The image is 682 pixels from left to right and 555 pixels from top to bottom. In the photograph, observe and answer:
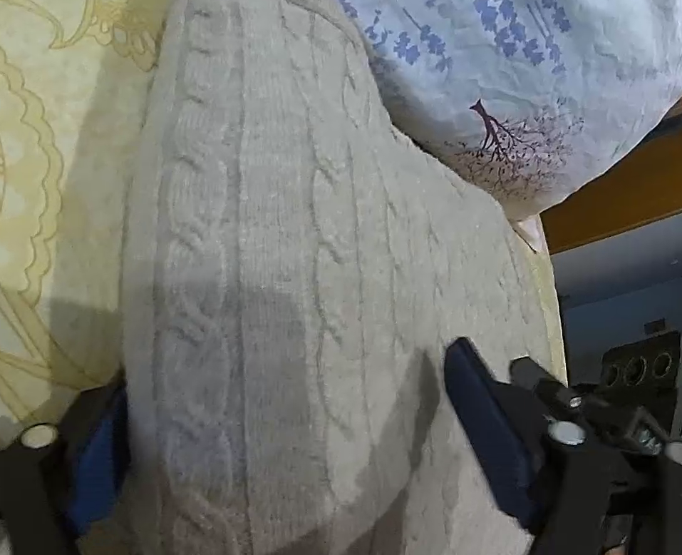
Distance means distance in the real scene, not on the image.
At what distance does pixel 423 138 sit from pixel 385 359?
0.548 ft

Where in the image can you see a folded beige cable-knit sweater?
(301, 270)

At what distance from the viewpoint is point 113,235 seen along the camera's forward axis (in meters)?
0.11

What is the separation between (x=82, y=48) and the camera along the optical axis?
10.5 centimetres

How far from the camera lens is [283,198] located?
0.10 m

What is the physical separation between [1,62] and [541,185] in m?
0.33

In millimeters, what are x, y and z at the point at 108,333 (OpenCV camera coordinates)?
(-61, 16, 103)

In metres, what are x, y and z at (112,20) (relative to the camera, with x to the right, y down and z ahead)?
(-0.077, -0.086, 0.115)

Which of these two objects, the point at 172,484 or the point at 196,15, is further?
the point at 196,15

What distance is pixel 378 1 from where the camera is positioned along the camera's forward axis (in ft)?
0.49

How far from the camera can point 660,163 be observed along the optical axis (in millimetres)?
1224

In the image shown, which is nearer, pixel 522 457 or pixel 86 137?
pixel 522 457

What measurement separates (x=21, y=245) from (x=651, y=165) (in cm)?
171.5

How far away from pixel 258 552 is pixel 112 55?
0.479ft

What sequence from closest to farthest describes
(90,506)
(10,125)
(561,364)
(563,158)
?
(90,506) → (10,125) → (563,158) → (561,364)

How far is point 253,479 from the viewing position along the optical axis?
8.1 cm

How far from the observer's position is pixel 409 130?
0.754ft

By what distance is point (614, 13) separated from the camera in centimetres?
16.8
